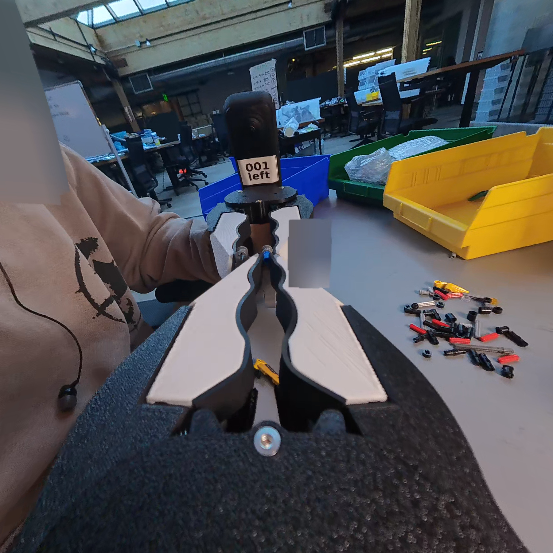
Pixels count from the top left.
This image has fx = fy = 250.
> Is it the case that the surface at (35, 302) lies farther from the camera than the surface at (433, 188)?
no
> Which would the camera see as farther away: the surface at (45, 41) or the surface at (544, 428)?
the surface at (45, 41)
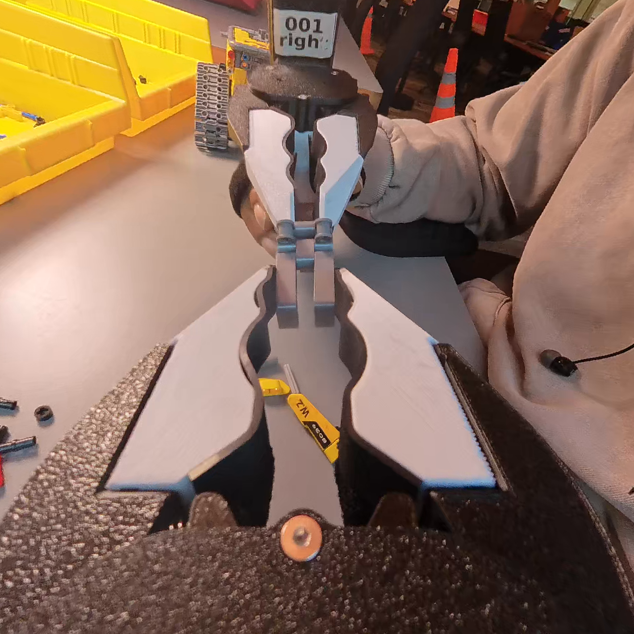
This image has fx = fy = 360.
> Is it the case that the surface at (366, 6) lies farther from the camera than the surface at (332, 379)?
yes
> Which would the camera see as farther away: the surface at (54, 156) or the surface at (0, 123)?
the surface at (0, 123)
